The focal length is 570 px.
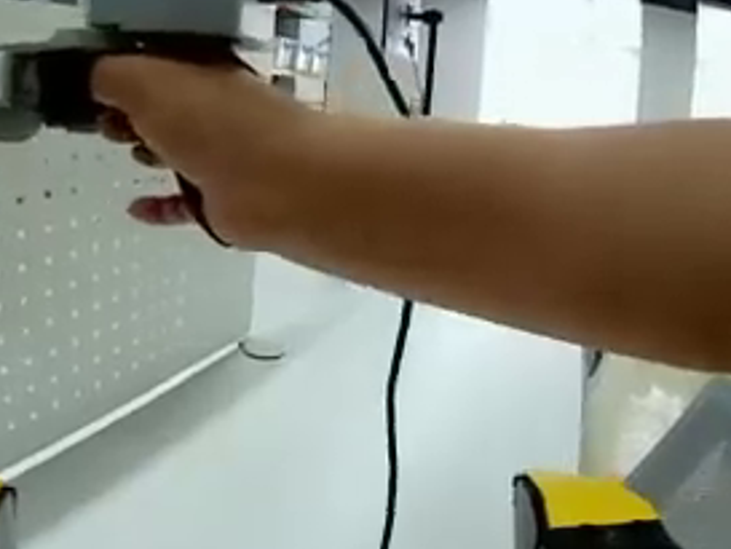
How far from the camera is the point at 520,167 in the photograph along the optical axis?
18.0 cm

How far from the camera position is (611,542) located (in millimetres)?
84

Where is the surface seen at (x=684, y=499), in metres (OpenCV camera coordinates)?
(0.253, 0.174, 0.363)

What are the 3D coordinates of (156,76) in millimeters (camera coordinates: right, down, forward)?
(-74, -71, 185)

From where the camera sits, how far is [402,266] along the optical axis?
0.198 m

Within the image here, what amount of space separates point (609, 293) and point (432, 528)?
1.073ft

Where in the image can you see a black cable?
(389, 448)

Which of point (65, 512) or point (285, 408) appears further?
point (285, 408)

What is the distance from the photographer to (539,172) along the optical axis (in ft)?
0.581

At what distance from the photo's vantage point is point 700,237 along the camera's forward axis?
0.510ft

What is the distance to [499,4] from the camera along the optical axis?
210.33 inches

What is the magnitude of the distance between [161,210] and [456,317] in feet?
2.264

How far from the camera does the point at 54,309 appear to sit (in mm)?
397

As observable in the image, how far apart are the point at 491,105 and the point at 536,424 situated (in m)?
5.425

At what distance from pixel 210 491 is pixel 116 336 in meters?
0.165

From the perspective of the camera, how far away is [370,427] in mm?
572

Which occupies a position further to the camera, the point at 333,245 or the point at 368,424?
the point at 368,424

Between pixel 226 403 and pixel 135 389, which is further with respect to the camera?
pixel 226 403
